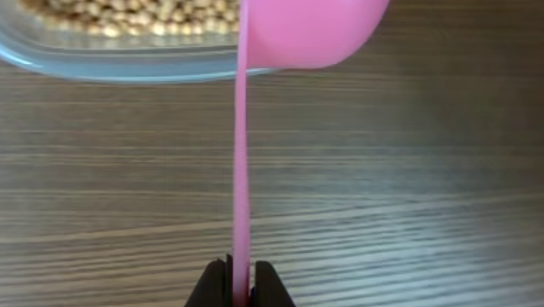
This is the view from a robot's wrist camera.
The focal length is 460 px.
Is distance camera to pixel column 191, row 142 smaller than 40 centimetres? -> Yes
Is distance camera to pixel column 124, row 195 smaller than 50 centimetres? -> Yes
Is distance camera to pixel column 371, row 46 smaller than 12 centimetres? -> No
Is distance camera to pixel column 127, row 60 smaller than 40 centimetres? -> Yes
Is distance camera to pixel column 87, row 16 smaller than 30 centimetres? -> Yes
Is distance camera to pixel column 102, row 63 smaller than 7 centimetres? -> No
